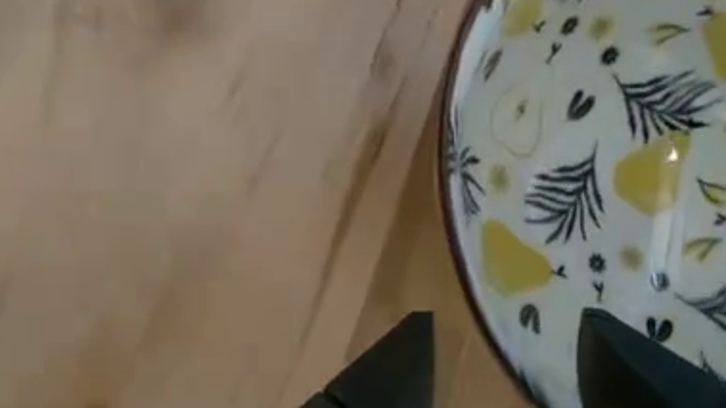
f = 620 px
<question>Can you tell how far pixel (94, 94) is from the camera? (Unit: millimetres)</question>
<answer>I'd estimate 144mm.</answer>
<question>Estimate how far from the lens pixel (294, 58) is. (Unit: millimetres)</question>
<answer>159mm, roughly.</answer>
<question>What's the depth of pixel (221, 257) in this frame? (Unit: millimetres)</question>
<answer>147mm.</answer>
